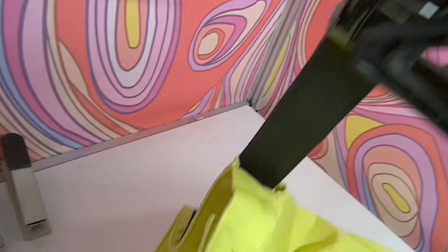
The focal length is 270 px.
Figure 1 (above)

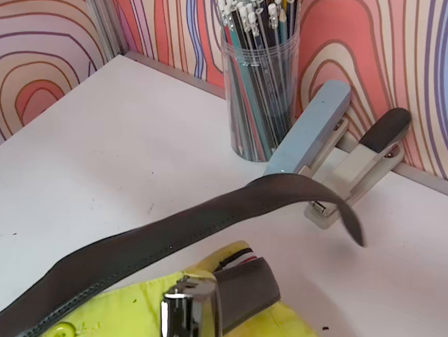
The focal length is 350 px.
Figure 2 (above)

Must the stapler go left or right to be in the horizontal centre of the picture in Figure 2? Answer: left
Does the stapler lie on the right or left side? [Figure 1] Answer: left
